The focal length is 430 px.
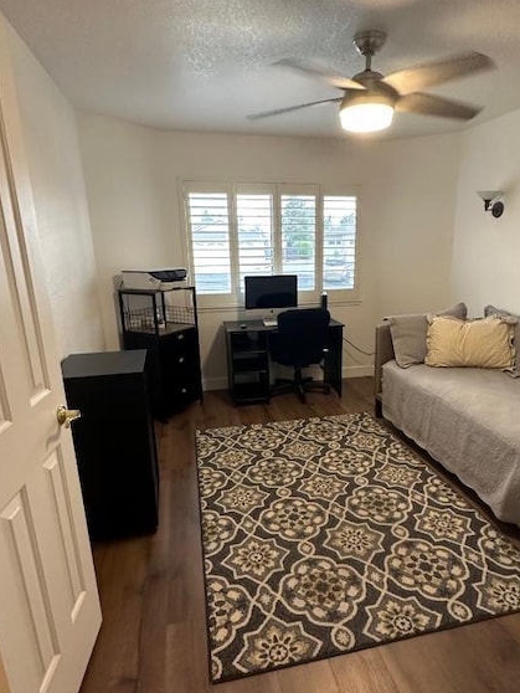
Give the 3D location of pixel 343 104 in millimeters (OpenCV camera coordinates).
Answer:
(440, -1235, 2235)

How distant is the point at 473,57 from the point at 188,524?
2.61 meters

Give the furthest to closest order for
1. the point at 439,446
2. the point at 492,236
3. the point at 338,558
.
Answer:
the point at 492,236 > the point at 439,446 > the point at 338,558

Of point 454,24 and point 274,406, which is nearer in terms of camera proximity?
point 454,24

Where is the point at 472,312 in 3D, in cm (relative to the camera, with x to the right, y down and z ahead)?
(208, -33, 402)

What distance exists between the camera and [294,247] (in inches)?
173

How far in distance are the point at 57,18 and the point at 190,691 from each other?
2.75 meters

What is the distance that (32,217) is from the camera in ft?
4.70

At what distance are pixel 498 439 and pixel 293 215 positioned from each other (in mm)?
2951

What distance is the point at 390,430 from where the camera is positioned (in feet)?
10.9

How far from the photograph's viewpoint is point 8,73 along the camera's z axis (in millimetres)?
1356

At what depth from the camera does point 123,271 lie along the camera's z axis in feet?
12.5

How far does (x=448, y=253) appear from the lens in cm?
432

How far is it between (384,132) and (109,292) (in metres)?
2.85

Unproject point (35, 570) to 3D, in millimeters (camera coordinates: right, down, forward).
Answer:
(-625, 634, 1230)

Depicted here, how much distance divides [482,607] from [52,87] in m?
3.61

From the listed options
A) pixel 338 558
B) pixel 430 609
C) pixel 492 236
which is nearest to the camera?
pixel 430 609

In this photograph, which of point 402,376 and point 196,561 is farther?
point 402,376

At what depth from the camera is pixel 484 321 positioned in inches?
123

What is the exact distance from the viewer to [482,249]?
3837mm

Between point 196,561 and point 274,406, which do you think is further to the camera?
point 274,406

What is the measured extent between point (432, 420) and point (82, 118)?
3.39 m

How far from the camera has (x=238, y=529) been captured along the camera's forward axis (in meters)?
2.25
